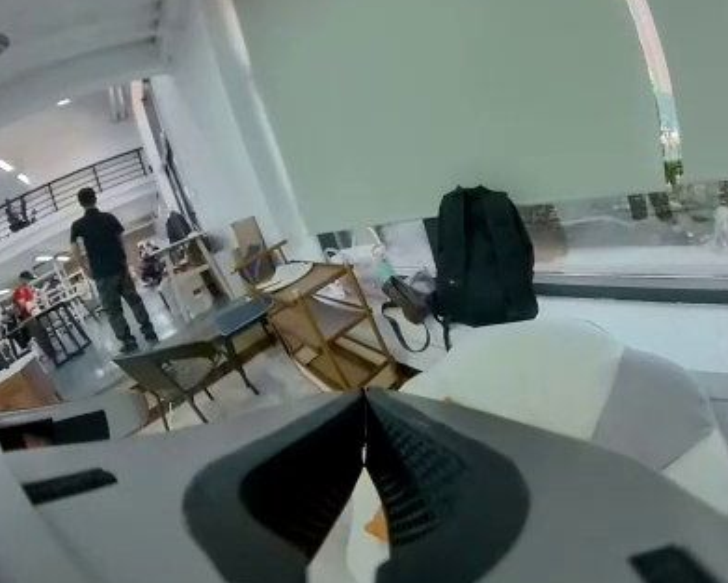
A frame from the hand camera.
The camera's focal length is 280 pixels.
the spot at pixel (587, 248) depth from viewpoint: 103.5 cm
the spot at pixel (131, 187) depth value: 516.4 cm
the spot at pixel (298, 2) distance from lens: 85.3 cm
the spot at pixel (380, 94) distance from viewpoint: 89.4 cm
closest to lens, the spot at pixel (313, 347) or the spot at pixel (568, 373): The spot at pixel (568, 373)
